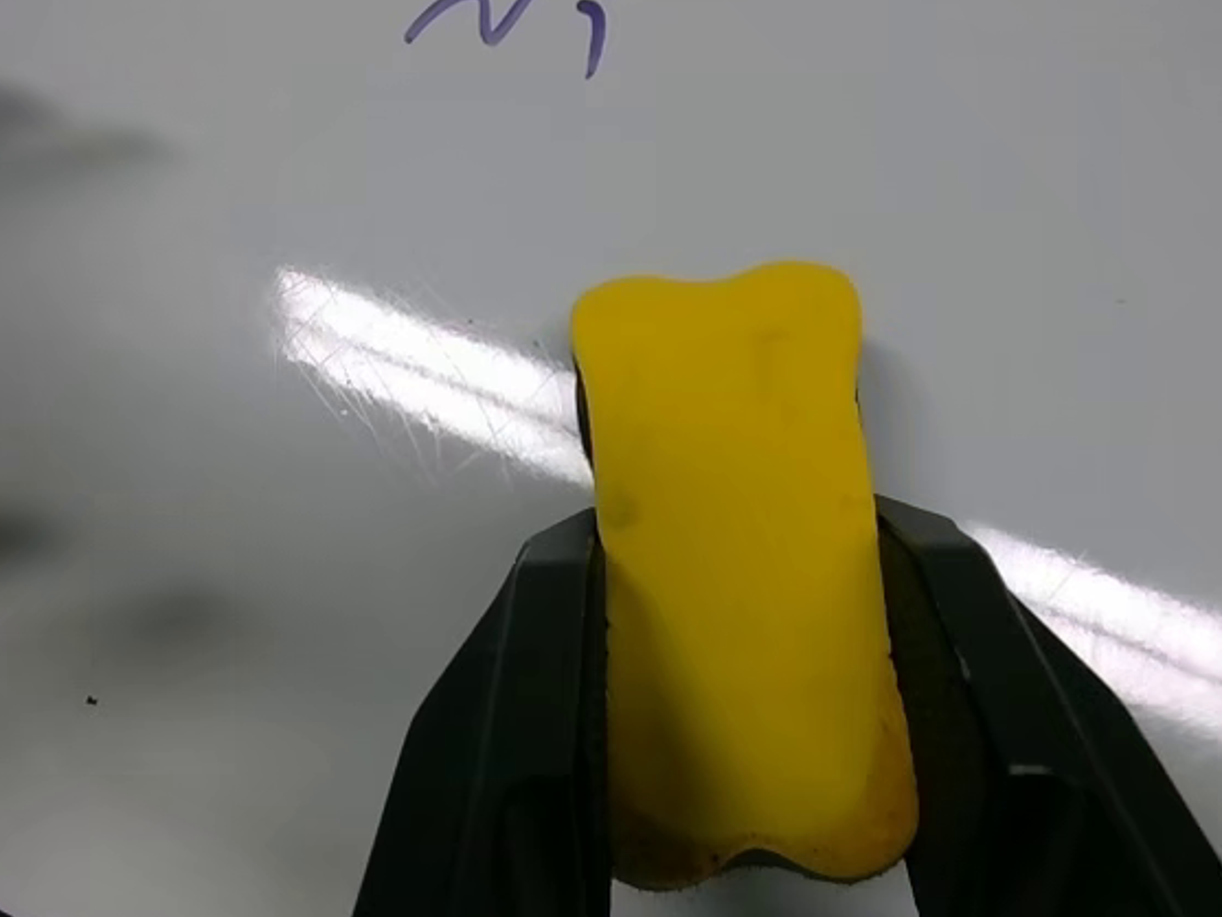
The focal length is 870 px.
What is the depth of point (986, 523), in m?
0.113
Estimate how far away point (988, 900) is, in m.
0.067
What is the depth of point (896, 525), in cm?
8.9
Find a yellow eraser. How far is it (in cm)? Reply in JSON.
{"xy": [755, 716], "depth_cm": 8.2}
